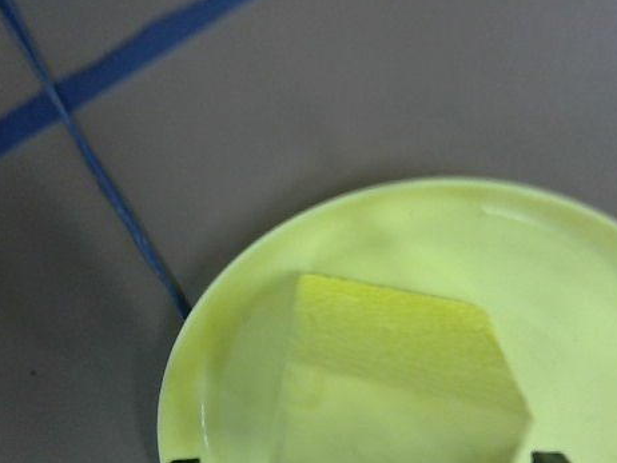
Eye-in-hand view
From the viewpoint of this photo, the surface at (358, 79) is 0.196 metres away.
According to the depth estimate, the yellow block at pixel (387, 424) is 0.157 metres from the camera.
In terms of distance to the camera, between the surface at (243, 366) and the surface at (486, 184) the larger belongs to the surface at (243, 366).
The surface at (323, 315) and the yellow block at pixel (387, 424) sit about 0.042 metres from each other.
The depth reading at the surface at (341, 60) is 0.195 metres.
